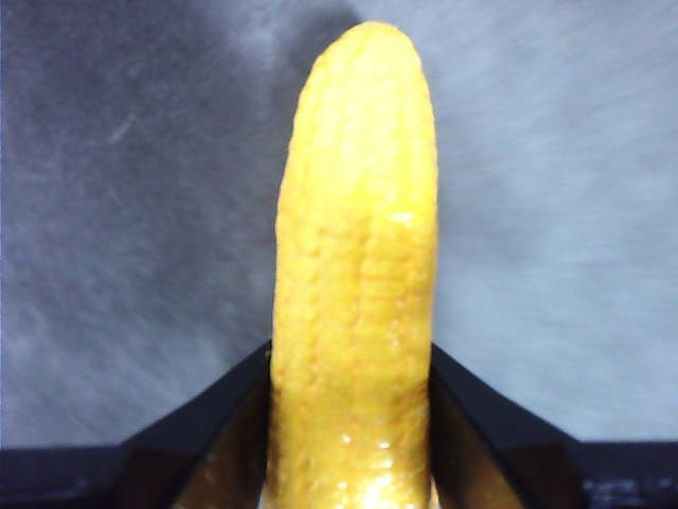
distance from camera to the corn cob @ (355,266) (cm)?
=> roughly 9.7 cm
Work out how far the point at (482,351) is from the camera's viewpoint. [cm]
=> roughly 15.9 cm
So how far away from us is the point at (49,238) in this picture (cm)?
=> roughly 14.0 cm
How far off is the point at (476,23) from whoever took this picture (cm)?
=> roughly 14.8 cm
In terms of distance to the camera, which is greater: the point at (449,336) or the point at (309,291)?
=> the point at (449,336)
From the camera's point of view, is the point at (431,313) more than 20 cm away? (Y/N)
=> N
